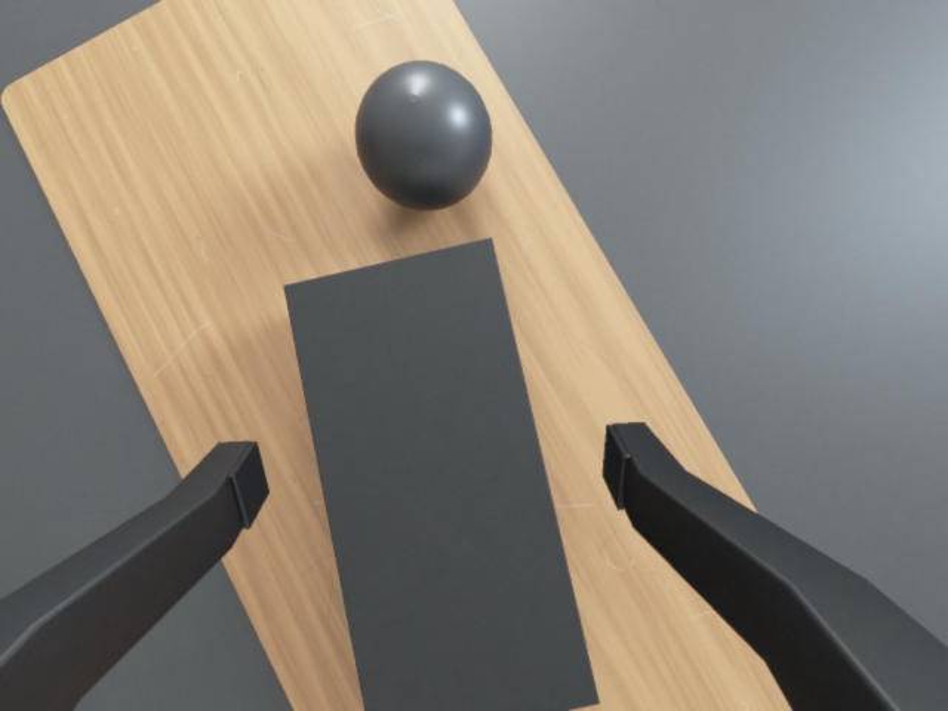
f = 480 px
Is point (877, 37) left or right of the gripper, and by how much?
right 10 inches

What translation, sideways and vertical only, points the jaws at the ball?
left 0 inches, up 3 inches

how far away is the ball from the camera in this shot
approximately 8 inches

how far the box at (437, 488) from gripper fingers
approximately 3 inches

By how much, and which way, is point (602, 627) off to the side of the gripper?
right 3 inches

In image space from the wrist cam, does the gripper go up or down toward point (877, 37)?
up

